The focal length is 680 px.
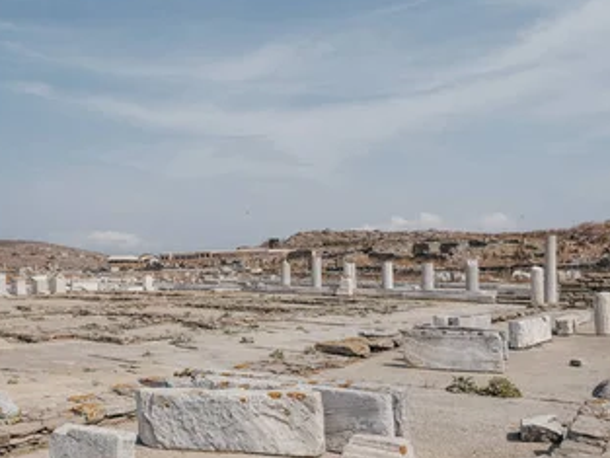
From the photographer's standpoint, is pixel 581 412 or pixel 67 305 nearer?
pixel 581 412

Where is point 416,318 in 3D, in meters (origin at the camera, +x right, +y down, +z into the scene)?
(2.80, 2.26, 17.16)

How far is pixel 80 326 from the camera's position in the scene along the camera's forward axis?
16.0 m

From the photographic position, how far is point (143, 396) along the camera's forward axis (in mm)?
5570

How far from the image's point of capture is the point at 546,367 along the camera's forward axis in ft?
30.7

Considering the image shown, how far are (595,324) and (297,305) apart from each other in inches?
447

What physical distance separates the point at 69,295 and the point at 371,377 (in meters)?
23.8

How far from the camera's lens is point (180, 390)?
217 inches

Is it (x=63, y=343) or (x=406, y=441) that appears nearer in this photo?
(x=406, y=441)

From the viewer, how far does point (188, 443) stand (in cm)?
539

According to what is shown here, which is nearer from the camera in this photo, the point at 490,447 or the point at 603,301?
the point at 490,447

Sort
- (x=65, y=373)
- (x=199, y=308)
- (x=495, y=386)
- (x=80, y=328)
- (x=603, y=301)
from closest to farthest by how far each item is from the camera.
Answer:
(x=495, y=386), (x=65, y=373), (x=603, y=301), (x=80, y=328), (x=199, y=308)

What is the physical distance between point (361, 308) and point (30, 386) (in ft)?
41.9

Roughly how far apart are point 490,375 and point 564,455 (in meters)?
4.66

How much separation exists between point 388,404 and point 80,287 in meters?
30.2

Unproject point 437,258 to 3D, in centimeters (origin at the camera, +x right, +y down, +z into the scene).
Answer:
(813, 180, 4177)

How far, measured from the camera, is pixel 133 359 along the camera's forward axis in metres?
10.8

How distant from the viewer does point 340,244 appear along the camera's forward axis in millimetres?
57150

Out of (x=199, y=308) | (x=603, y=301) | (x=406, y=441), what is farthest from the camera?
(x=199, y=308)

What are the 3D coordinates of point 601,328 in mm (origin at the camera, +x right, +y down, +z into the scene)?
(5504, 1850, 12646)

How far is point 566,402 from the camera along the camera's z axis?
7.09 metres

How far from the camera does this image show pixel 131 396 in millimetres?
7046

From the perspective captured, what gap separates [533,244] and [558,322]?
29.4m
